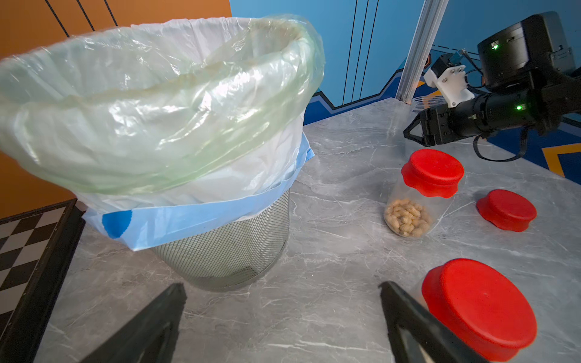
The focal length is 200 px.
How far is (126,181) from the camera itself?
0.374ft

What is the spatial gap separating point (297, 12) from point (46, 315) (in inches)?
26.91

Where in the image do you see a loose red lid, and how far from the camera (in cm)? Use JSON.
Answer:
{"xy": [506, 209], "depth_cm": 34.6}

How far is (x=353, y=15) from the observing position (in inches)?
21.26

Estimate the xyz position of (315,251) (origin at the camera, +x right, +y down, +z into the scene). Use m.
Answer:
(0.053, 0.117, 0.344)

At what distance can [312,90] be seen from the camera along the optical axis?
0.158m

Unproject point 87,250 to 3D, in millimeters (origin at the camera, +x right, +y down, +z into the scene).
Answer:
(-356, 124, 367)

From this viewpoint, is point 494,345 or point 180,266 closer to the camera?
point 494,345

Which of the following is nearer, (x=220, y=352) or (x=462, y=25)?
(x=220, y=352)

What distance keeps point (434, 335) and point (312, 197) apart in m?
0.363

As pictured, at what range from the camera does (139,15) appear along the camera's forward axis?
0.355 meters

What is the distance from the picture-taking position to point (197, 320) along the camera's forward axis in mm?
283

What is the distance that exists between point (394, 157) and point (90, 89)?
1.849 ft

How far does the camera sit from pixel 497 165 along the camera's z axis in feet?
1.531

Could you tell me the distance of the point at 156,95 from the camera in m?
0.095

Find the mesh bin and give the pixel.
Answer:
(226, 251)

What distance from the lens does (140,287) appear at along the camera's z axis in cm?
31.8
